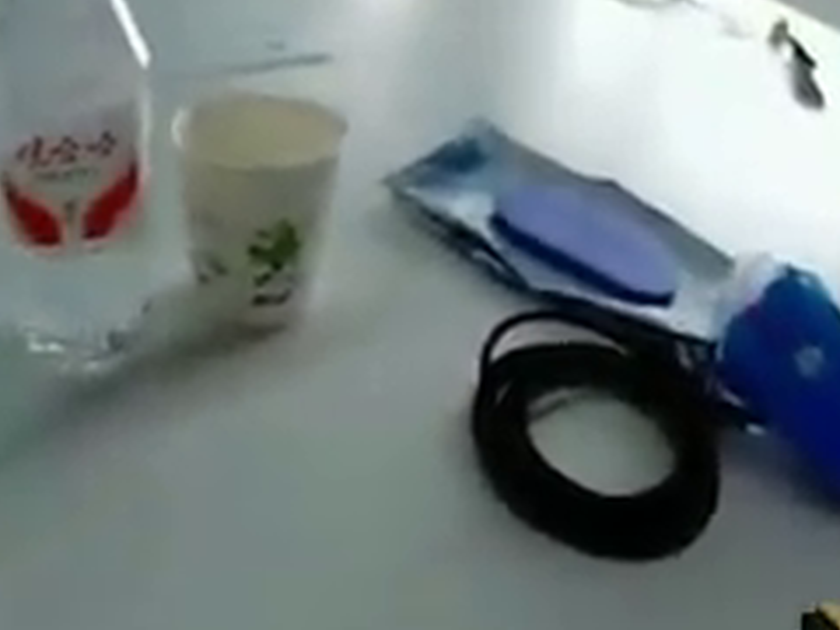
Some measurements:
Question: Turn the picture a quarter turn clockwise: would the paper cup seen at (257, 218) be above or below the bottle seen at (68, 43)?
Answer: below

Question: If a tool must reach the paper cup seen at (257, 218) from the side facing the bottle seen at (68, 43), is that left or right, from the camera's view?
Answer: left

